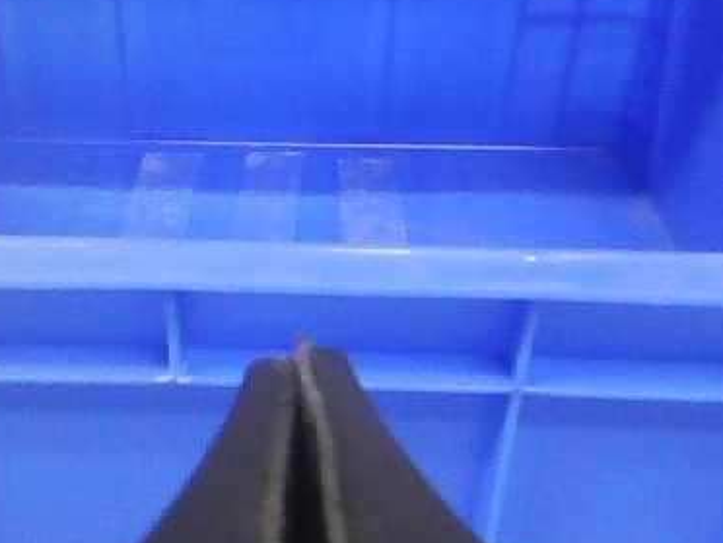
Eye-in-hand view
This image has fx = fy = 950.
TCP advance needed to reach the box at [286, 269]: 0.054 m
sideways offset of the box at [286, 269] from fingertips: 0.001 m left
